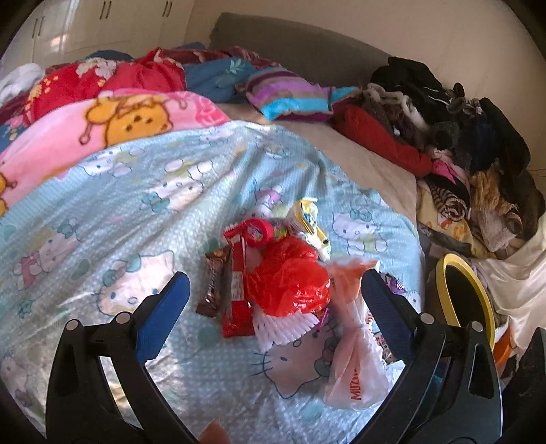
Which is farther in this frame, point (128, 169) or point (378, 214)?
point (378, 214)

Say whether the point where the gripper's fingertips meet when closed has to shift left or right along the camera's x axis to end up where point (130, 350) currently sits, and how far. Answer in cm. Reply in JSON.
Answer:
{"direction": "left", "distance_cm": 4.6}

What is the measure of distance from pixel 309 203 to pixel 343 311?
126 mm

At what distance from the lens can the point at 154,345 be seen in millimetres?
63

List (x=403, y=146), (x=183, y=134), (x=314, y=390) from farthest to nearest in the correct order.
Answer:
(x=403, y=146)
(x=183, y=134)
(x=314, y=390)

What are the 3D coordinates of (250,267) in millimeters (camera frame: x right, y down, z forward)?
(-20, 46, 191)

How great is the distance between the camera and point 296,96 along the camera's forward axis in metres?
0.645

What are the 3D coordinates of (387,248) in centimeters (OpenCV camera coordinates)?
(20.2, 5.5, 32.9)

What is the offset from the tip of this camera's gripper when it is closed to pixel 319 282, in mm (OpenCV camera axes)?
(34, 13, 16)

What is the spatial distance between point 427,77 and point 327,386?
1.373m

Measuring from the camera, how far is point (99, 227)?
0.644 ft

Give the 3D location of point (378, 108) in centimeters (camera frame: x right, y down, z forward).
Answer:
(47.3, -48.6, 75.9)

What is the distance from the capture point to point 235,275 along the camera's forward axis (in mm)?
185

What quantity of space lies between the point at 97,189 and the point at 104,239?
0.345ft

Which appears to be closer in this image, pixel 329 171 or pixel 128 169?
pixel 128 169

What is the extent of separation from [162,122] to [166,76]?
0.899ft

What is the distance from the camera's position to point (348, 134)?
2.592ft

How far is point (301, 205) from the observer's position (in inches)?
8.89

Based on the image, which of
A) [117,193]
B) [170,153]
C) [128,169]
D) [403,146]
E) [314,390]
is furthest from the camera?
[403,146]

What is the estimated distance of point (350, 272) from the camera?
20.1cm

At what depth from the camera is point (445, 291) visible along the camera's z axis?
257 millimetres

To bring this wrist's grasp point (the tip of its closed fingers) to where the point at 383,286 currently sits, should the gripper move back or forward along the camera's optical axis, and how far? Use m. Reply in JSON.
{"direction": "back", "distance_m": 0.042}

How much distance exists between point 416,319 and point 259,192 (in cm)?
28.8

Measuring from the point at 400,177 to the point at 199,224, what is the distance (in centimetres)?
74.4

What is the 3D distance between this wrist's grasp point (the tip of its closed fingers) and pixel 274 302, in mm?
31

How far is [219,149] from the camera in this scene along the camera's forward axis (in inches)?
15.48
